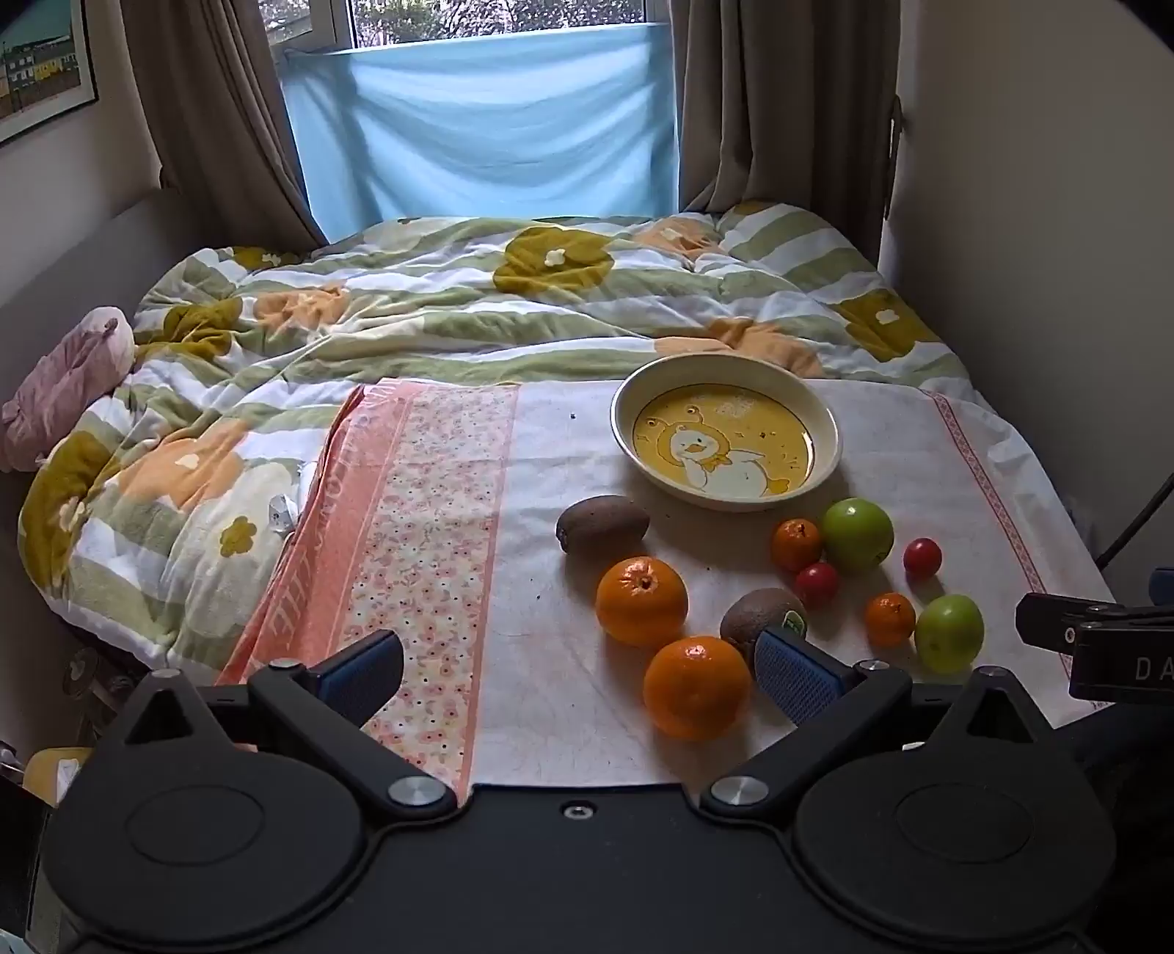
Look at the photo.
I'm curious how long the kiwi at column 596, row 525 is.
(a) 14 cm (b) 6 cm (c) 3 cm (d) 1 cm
(b)
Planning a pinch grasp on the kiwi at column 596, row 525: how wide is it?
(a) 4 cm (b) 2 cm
(a)
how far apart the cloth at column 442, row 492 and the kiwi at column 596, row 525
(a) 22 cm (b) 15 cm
(b)
